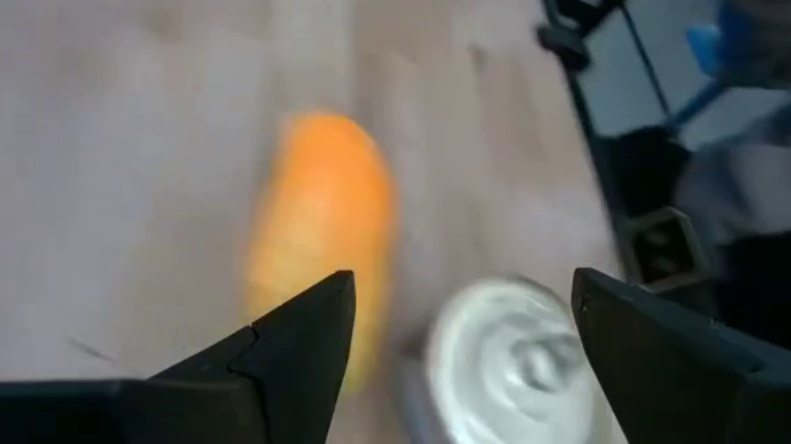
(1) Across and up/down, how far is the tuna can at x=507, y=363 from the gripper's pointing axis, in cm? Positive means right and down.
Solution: [2.3, 6.1]
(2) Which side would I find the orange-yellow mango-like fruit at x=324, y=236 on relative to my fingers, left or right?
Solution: left
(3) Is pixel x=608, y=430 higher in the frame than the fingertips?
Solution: no
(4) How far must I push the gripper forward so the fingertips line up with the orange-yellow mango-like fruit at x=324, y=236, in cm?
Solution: 4.8
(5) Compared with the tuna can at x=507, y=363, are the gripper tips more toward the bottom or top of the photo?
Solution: top
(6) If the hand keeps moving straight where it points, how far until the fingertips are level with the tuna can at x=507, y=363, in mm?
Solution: 44
